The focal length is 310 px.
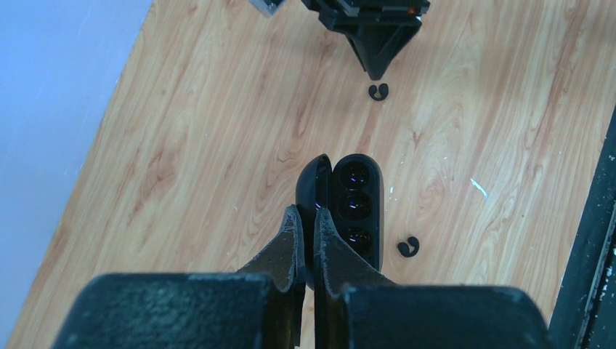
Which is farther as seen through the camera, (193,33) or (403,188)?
(193,33)

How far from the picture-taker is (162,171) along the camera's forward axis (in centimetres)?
49.1

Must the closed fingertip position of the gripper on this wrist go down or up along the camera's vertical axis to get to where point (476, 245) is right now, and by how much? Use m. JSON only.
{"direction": "down", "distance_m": 0.064}

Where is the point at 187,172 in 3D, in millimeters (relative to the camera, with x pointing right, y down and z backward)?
(-193, -8, -480)

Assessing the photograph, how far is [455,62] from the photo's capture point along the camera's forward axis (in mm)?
416

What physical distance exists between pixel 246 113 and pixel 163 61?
18.7 centimetres

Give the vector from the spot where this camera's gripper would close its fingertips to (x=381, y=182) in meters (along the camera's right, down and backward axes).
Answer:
(0.035, -0.015, -0.004)

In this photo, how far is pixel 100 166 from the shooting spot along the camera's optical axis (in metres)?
0.519

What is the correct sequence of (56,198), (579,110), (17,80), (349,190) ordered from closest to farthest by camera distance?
(349,190)
(579,110)
(17,80)
(56,198)

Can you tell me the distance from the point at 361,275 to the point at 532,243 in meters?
0.381

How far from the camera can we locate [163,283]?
0.034 metres

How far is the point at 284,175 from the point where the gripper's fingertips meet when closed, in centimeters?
29.9

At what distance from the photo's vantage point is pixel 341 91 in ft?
1.462

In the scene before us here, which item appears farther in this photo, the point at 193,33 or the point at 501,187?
the point at 193,33

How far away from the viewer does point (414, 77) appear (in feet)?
1.396

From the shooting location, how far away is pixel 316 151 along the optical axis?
1.444 feet

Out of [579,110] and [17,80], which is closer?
[579,110]

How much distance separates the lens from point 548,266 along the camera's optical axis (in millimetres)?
357

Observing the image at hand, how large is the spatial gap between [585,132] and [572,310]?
0.207m

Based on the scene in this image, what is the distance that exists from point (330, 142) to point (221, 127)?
0.563 ft

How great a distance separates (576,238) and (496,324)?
434 millimetres

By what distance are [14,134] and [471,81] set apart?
0.623m

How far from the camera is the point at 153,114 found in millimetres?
511

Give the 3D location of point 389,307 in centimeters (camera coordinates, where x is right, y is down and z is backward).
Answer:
(0.8, 1.4, -3.3)

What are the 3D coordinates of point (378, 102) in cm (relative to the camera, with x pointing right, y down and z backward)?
(8.8, -10.4, -43.2)

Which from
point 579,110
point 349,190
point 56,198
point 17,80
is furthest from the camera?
point 56,198

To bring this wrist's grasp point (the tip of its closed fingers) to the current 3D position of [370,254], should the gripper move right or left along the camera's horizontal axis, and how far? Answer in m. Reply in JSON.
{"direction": "right", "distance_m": 0.028}
